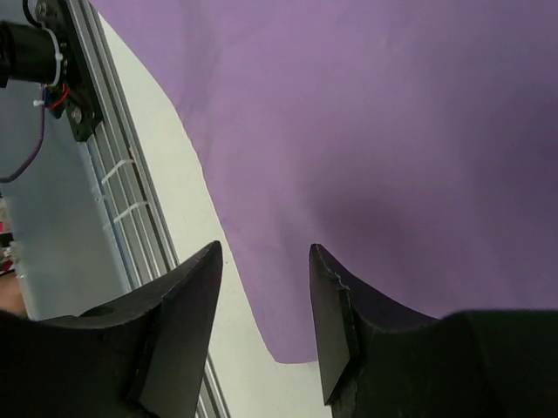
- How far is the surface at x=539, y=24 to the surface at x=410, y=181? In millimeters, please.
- 84 mm
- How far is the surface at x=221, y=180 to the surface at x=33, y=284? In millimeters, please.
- 655 mm
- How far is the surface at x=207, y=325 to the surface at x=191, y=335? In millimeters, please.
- 25 mm
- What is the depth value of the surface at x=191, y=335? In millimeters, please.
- 99 mm
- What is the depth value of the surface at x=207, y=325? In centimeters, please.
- 12.4 cm
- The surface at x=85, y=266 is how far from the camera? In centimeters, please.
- 49.9 cm
